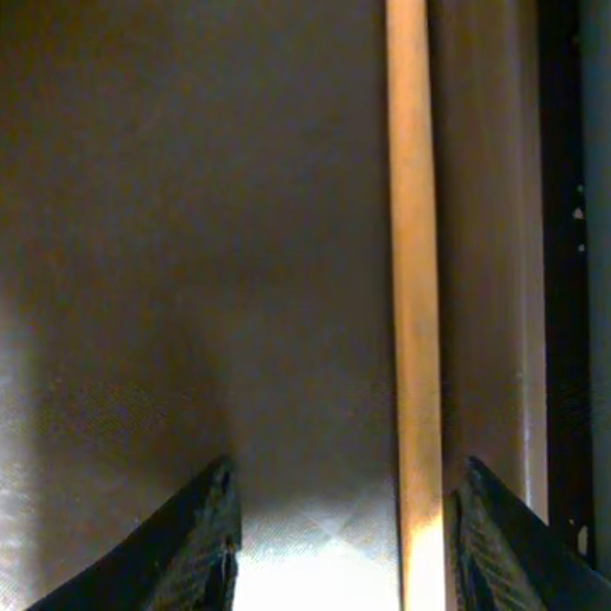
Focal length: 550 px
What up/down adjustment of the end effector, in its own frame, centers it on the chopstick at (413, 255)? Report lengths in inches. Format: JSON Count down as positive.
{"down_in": -1.5}
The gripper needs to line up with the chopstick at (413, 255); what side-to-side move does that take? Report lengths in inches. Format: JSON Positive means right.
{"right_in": 0.5}
